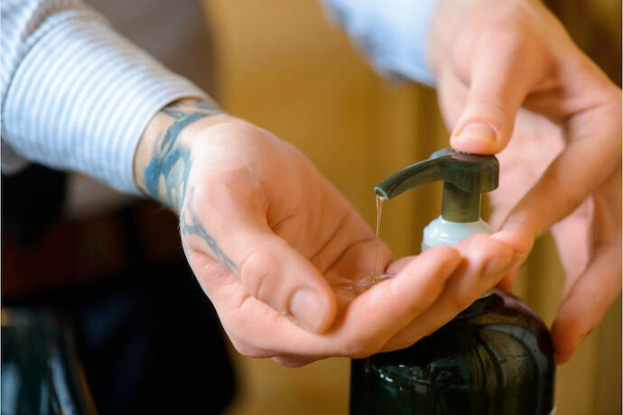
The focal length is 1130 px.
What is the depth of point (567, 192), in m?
0.492
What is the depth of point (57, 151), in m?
0.560
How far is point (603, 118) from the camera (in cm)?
51.5
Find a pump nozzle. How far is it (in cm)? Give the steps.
Location: (454, 179)
Edges: (381, 181), (497, 181)
Size in the image = 497 - 381 = 116 px
Actual size ≈ 4.4 cm
Distance = focal length × actual size / size in the image = 1130 × 4.4 / 116 = 42.9 cm
